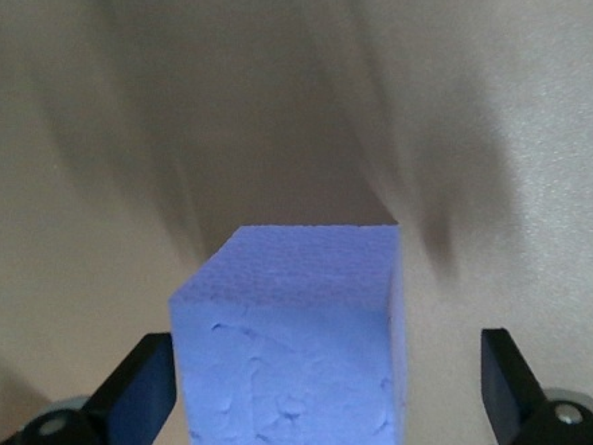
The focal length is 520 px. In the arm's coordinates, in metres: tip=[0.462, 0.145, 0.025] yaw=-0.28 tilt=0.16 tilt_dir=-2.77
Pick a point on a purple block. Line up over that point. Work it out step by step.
Purple block: pixel (293, 347)
Where the gripper would land: (329, 336)
Error right in the image ≈ -0.003 m
Error up in the image ≈ 0.016 m, ignoring height (the point only appears below the landing spot because of the viewpoint)
Image right, in the arm's axes = (cos(yaw), sin(yaw)) = (cos(-0.28), sin(-0.28)) = (0.961, -0.276)
Image up, in the arm's axes = (-sin(yaw), cos(yaw)) = (0.276, 0.961)
Move = error right × image right + error up × image up = -0.003 × (0.961, -0.276) + 0.016 × (0.276, 0.961) = (0.002, 0.016) m
New position = tip + move = (0.462, 0.145) + (0.002, 0.016) = (0.464, 0.161) m
Distance to move = √(0.002² + 0.016²) = 0.016 m
Lined up before the move (within 0.02 m)? 0.016 < 0.02, so yes
